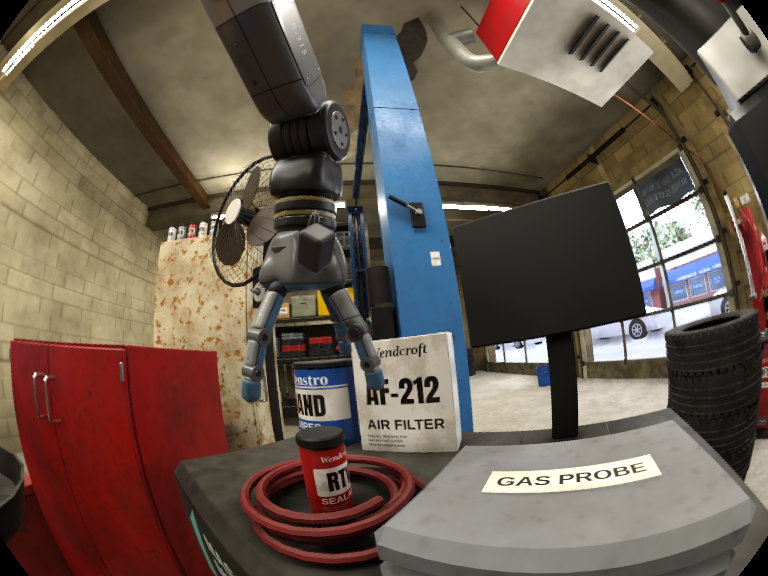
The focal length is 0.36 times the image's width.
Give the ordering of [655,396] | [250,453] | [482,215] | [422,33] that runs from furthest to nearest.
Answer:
[482,215]
[655,396]
[422,33]
[250,453]

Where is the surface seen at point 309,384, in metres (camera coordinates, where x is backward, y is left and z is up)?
(-0.482, 0.140, -0.181)

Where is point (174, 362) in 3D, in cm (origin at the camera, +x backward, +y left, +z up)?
(-59.3, 58.4, -20.8)

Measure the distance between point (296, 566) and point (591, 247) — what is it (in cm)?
47.3

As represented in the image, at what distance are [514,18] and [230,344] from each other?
243.7 cm

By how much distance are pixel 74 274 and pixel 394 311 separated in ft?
14.325

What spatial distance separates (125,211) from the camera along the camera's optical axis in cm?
313.8

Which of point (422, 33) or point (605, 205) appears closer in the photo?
point (605, 205)

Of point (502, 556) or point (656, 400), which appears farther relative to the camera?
point (656, 400)

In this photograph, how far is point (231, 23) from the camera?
113 mm

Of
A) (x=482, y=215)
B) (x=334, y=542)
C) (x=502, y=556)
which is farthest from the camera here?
(x=482, y=215)

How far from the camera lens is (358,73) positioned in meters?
2.359

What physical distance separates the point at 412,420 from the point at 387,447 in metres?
0.071

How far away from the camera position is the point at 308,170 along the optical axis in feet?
0.699

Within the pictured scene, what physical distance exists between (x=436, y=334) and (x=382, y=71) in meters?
1.744

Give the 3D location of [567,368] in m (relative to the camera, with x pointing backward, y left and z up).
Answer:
(-0.308, -0.251, -0.110)

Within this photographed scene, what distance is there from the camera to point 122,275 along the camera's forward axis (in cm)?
314.6

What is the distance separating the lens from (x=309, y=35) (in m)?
1.789

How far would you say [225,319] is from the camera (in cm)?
104.7

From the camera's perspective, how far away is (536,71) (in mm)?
1329

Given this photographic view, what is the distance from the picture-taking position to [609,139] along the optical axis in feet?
9.259

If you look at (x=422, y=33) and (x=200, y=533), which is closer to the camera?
(x=200, y=533)

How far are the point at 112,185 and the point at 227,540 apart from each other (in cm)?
532.0
